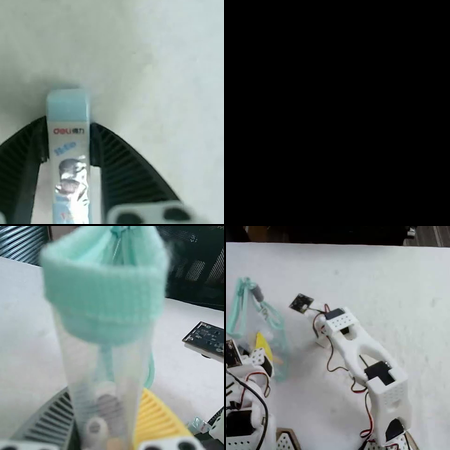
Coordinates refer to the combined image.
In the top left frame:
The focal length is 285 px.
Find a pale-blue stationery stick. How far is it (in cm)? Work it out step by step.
Pixel: (68, 153)
Opposite edges: (50, 162), (89, 161)
Span in the image = sqrt((89 - 50)**2 + (162 - 161)**2) = 39 px
True span ~ 1.7 cm
Distance from the camera = focal length * true span / span in the image = 285 * 1.7 / 39 = 12.4 cm
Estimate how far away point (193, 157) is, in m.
0.148
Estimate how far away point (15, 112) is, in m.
0.139
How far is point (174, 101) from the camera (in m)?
0.140
